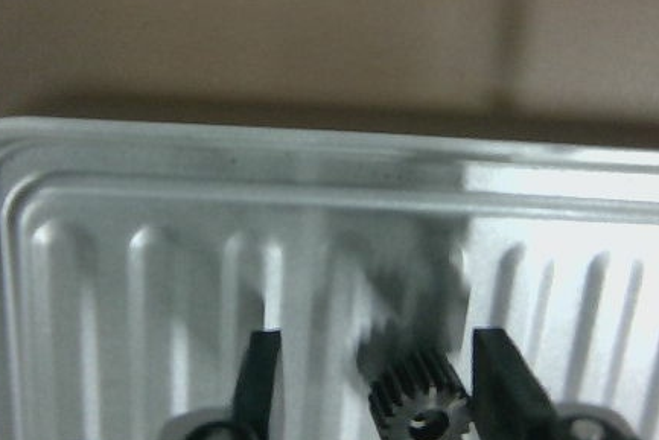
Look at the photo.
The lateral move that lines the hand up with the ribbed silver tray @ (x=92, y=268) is 0.061 m left.
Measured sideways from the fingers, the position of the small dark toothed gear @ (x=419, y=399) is 0.008 m right.
